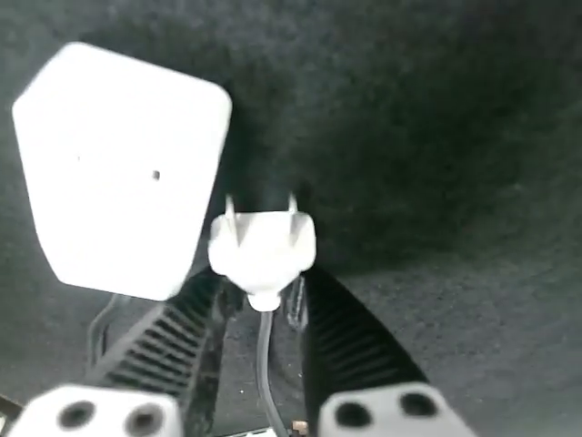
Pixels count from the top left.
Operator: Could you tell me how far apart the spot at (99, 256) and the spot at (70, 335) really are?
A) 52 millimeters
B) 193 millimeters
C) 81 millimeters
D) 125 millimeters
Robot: C)
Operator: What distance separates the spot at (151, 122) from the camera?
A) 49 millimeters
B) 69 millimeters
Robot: B)
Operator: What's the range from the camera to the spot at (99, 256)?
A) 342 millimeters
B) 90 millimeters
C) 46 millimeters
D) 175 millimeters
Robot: B)
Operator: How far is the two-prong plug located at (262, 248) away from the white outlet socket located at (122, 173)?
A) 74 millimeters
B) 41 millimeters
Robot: B)
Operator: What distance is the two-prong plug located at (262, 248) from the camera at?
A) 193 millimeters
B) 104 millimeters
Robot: B)
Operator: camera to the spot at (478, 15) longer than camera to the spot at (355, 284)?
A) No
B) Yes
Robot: A)
